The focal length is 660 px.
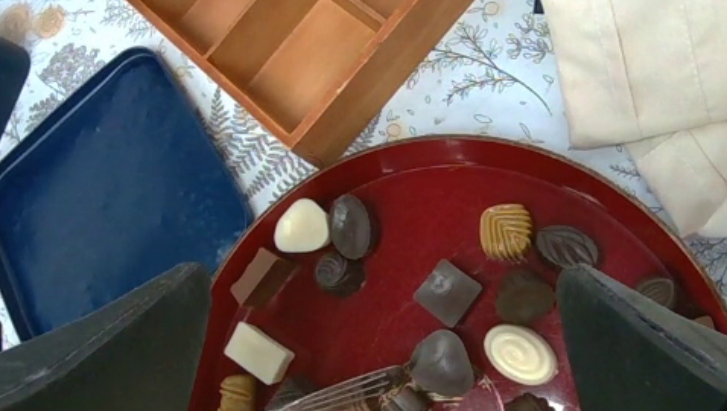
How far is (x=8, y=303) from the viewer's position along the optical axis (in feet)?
1.53

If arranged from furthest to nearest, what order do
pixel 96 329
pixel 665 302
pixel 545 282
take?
pixel 545 282 > pixel 665 302 > pixel 96 329

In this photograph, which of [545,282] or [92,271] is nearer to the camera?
[545,282]

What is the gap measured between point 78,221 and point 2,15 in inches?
8.45

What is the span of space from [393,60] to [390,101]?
0.03 metres

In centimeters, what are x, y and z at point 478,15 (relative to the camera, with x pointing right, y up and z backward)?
(7.0, 11.4, -39.3)

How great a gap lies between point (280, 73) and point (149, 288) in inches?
12.75

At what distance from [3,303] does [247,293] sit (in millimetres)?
219

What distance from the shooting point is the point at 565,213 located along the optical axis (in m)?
0.34

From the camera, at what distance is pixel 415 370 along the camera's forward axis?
1.100ft

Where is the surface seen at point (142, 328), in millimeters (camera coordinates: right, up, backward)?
(-36, -20, -110)

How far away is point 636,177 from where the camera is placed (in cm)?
34.0

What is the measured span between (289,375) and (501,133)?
7.26 inches

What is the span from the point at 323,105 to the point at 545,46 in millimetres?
132

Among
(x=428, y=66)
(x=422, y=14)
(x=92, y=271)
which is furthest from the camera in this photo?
(x=92, y=271)

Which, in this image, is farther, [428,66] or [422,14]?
[428,66]

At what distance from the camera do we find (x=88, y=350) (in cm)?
9.3

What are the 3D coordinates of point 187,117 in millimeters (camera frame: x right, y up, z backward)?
(-119, 60, -453)

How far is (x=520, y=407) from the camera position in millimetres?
324

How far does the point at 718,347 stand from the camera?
0.299 ft

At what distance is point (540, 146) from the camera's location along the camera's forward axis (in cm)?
36.1

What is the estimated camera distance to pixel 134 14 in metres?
0.50
